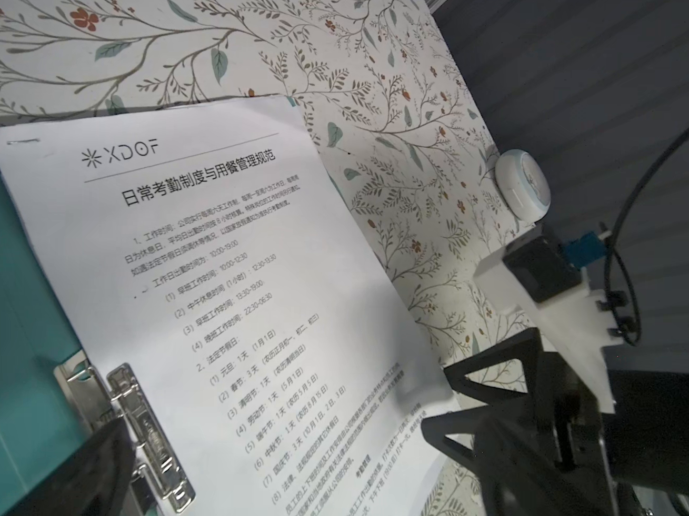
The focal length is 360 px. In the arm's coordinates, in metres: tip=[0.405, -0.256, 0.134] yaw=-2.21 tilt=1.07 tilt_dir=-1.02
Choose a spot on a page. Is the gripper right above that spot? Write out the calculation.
Page: pixel (208, 259)
Going straight down, the gripper lands at: (170, 439)
Gap right in the picture ~ 0.007 m
Gap up in the picture ~ 0.091 m
Picture right, in the arm's axes = (cos(yaw), sin(yaw)) = (cos(-2.21), sin(-2.21)) = (-0.597, -0.803)
Picture up, in the arm's axes = (-sin(yaw), cos(yaw)) = (0.803, -0.597)
Move = gap right * picture right + gap up * picture up = 0.007 * (-0.597, -0.803) + 0.091 * (0.803, -0.597) = (0.069, -0.060) m
Goal = tip + move = (0.405, -0.256) + (0.069, -0.060) = (0.474, -0.316) m
Length of the move = sqrt(0.069**2 + (-0.060)**2) = 0.091 m
Lined up (within 0.02 m)? 0.091 >= 0.02, so no
